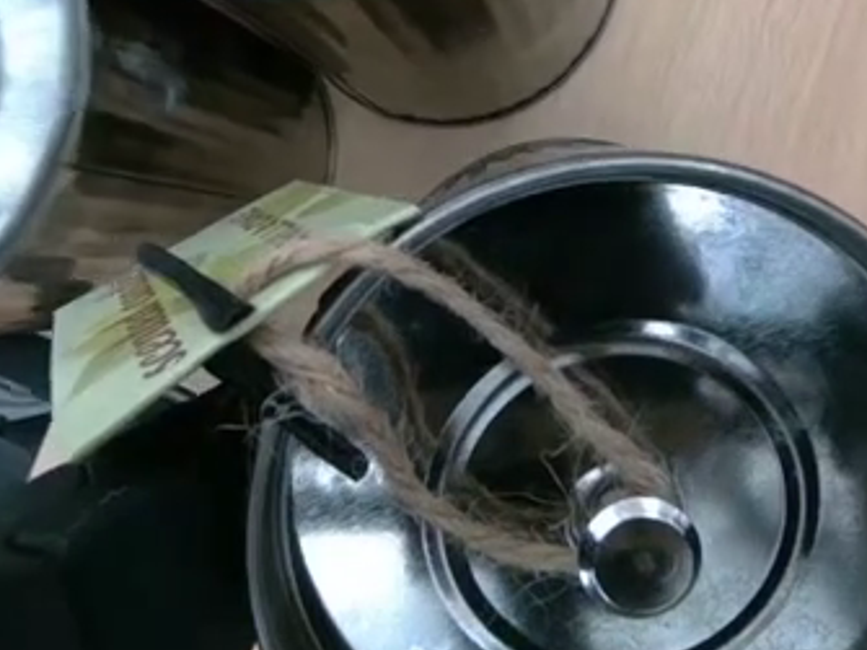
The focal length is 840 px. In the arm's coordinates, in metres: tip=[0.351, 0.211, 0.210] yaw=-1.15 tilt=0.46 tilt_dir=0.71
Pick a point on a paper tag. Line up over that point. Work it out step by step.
Paper tag: pixel (166, 340)
Where the gripper would land: (612, 400)
Offset right in the picture ≈ -0.040 m
Offset up in the picture ≈ 0.008 m
Picture right, in the arm's axes = (cos(yaw), sin(yaw)) = (cos(-1.15), sin(-1.15)) = (0.408, -0.913)
Picture up, in the arm's axes = (-sin(yaw), cos(yaw)) = (0.913, 0.408)
Move = offset right × picture right + offset up × picture up = -0.040 × (0.408, -0.913) + 0.008 × (0.913, 0.408) = (-0.009, 0.040) m
Goal = tip + move = (0.351, 0.211) + (-0.009, 0.040) = (0.342, 0.251) m
Length of the move = √((-0.009)² + 0.040²) = 0.041 m
Lined up before moving (within 0.02 m)? 0.041 ≥ 0.02, so no
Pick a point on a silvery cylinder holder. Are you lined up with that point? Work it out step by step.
Silvery cylinder holder: pixel (622, 438)
Where the gripper would land: (612, 400)
Offset right in the picture ≈ 0.003 m
Offset up in the picture ≈ -0.001 m
Picture right, in the arm's axes = (cos(yaw), sin(yaw)) = (cos(-1.15), sin(-1.15)) = (0.408, -0.913)
Picture up, in the arm's axes = (-sin(yaw), cos(yaw)) = (0.913, 0.408)
Move = offset right × picture right + offset up × picture up = 0.003 × (0.408, -0.913) + (-0.001) × (0.913, 0.408) = (0.000, -0.003) m
Goal = tip + move = (0.351, 0.211) + (0.000, -0.003) = (0.351, 0.208) m
Length of the move = √(0.000² + (-0.003)²) = 0.003 m
Lined up (within 0.02 m)? 0.003 < 0.02, so yes
